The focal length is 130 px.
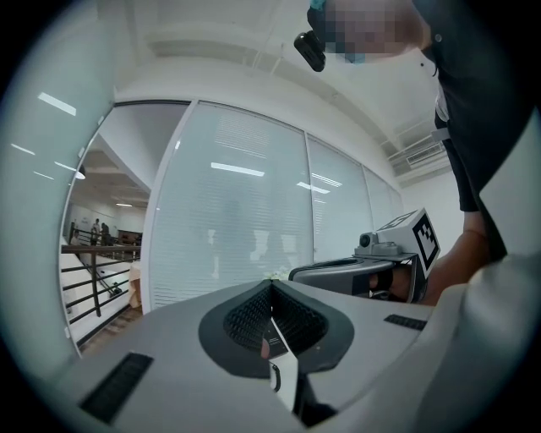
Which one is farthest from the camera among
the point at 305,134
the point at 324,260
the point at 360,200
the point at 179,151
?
the point at 360,200

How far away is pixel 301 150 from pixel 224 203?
2.894 ft

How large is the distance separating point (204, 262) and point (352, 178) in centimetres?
172.9

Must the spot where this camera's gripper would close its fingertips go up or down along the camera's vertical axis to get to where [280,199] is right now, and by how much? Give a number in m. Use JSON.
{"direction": "up", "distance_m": 0.194}

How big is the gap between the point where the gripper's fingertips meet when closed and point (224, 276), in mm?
698

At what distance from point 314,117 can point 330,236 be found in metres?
1.47

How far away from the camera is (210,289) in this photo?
0.64 meters

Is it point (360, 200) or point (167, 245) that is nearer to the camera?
point (167, 245)

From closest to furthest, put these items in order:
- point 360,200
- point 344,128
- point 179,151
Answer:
point 179,151
point 360,200
point 344,128

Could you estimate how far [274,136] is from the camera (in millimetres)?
1028

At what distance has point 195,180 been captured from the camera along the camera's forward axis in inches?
28.22

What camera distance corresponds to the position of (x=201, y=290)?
0.62 metres

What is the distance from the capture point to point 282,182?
961mm

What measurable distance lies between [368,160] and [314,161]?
4.802 ft

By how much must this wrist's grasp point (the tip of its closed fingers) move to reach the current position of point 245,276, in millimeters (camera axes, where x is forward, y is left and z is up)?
(624, 155, -300)

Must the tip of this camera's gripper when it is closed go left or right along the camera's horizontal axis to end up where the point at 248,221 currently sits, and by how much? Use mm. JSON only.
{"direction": "left", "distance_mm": 145}

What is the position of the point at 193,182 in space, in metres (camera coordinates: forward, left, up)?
(0.709, 0.474, 0.225)

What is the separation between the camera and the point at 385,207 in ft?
5.49

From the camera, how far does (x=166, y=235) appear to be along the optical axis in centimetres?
60.0

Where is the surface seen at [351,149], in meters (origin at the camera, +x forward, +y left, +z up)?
(1.534, -1.182, 1.004)

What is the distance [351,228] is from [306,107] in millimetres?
1612

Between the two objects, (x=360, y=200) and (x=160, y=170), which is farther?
(x=360, y=200)

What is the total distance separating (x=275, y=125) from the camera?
3.502 feet

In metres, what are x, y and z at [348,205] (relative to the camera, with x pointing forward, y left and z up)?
(1.232, -0.843, 0.133)

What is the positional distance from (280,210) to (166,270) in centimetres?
80.6

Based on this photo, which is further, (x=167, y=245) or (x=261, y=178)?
(x=261, y=178)

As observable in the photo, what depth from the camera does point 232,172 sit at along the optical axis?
0.82 meters
